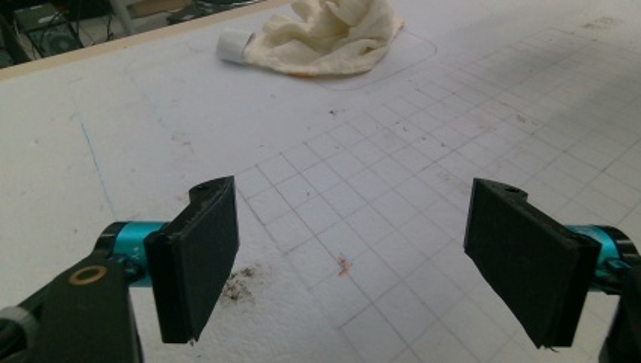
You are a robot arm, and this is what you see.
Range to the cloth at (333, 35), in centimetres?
About 31.7 centimeters from the camera.
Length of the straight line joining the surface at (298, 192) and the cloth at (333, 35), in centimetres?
Estimated: 18.8 centimeters.
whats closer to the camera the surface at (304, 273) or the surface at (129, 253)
The surface at (129, 253), I think.
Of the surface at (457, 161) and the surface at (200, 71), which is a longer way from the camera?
The surface at (200, 71) lies farther out.
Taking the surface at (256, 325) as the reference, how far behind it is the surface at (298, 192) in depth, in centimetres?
The gap is 5.9 centimeters.
